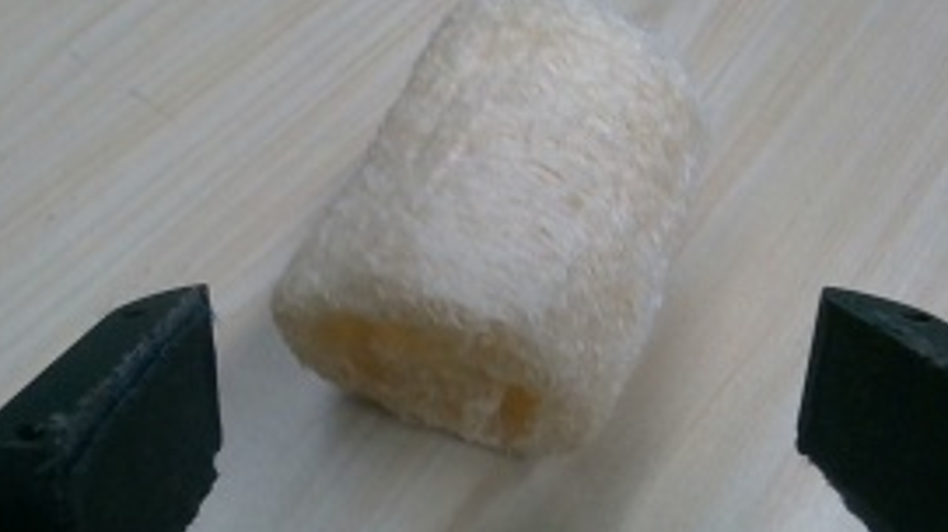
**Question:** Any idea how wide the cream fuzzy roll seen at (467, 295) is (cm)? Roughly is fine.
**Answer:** Probably around 6 cm.

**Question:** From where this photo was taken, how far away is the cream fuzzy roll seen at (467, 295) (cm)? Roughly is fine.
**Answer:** It's 11 cm away.

